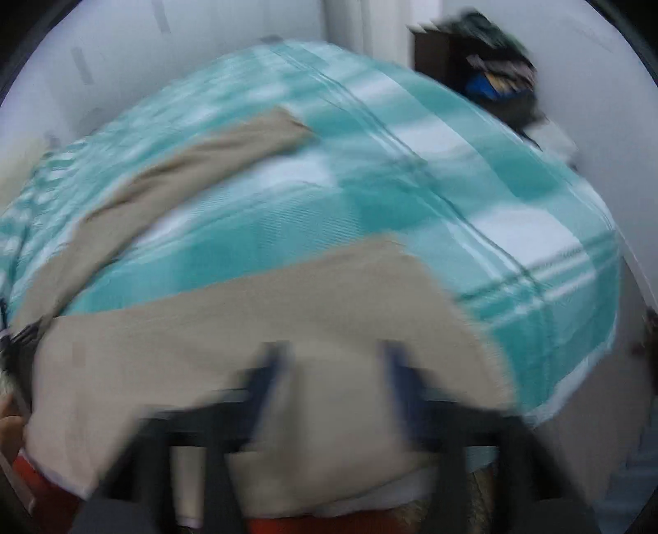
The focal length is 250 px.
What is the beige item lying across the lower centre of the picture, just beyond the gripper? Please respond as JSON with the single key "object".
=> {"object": "pants"}
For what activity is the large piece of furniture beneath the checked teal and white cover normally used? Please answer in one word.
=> Sleeping
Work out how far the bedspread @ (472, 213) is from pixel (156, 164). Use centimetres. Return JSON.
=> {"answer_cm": 45.7}
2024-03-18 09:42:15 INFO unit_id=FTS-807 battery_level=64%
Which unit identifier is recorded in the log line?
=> FTS-807
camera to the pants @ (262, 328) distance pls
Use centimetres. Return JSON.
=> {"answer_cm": 16.5}
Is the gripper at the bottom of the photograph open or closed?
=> It is open.
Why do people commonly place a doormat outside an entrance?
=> It allows people to wipe dirt and moisture from their shoes before entering.
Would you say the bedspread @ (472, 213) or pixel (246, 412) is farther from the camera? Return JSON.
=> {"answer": "bedspread @ (472, 213)"}
